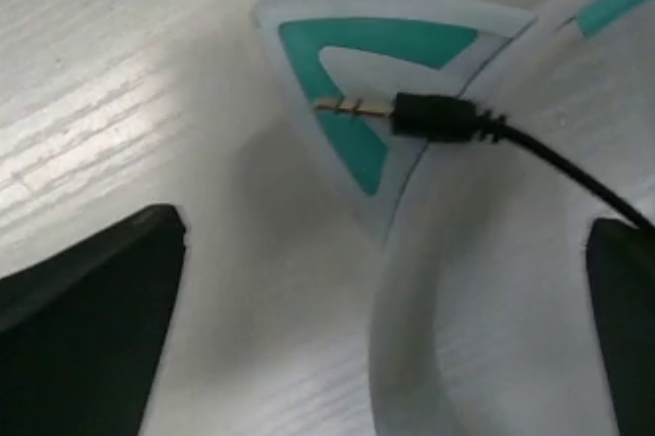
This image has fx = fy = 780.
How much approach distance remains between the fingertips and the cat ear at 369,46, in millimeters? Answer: 40
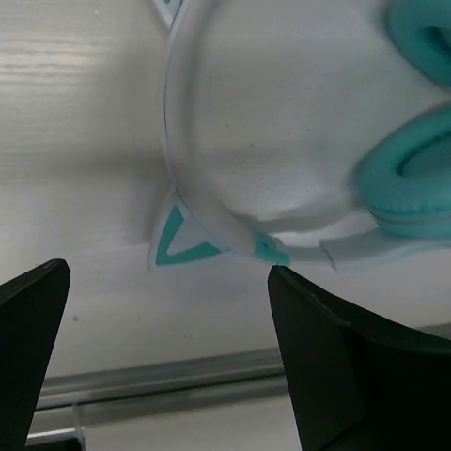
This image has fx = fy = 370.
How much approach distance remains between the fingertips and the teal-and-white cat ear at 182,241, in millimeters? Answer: 40
